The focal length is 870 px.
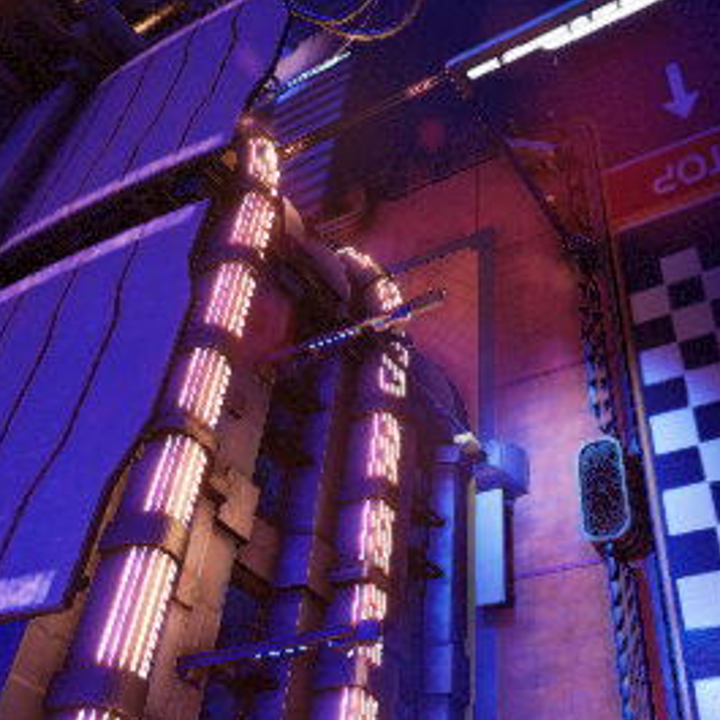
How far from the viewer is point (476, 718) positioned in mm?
18320

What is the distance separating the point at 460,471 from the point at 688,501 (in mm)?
5272

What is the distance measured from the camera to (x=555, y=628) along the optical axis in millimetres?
18340

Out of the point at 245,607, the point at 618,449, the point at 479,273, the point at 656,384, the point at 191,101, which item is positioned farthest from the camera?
the point at 479,273

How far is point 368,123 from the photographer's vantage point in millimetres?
35396

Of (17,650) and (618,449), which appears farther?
(618,449)

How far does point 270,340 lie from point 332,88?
26.3 meters

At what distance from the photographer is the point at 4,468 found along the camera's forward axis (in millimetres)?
7587

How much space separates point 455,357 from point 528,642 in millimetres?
8016

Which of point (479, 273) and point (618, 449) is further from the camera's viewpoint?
point (479, 273)

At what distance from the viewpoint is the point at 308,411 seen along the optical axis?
17538 mm

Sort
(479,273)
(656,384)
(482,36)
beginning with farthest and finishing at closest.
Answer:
1. (482,36)
2. (479,273)
3. (656,384)

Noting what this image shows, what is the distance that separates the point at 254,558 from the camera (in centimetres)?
1510

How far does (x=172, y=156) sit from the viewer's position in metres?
9.77

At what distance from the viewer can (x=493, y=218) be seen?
2667cm

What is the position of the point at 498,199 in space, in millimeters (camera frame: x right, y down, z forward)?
(4407, -5203, 27055)

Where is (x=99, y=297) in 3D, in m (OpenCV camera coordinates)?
(-2.53, -0.67, 8.57)

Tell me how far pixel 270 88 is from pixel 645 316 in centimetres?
2801

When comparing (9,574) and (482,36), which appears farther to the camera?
(482,36)

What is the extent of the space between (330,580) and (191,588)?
10.7ft

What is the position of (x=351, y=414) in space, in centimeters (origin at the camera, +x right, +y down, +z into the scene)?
(-15, 92, 1788)

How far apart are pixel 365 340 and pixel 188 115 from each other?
907cm

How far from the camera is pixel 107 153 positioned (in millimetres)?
11036
